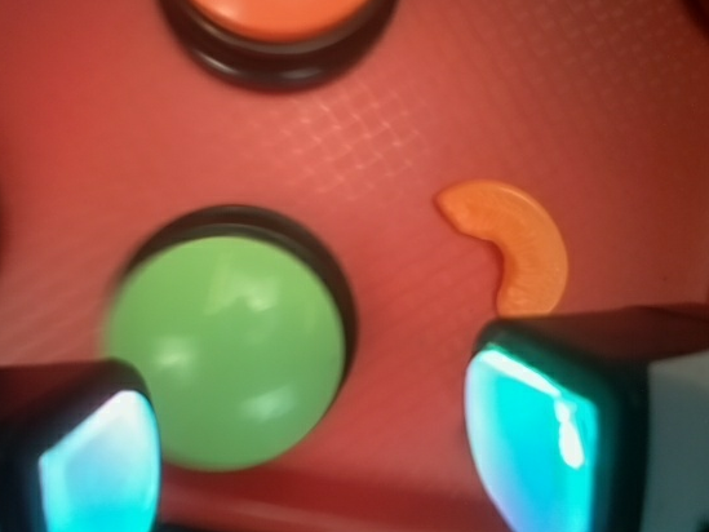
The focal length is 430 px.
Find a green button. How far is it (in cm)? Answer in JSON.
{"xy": [227, 350], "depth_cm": 12.3}
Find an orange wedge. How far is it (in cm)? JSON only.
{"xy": [512, 239], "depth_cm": 14.9}
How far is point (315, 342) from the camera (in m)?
0.126
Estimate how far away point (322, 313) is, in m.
0.126
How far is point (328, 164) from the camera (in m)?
0.155
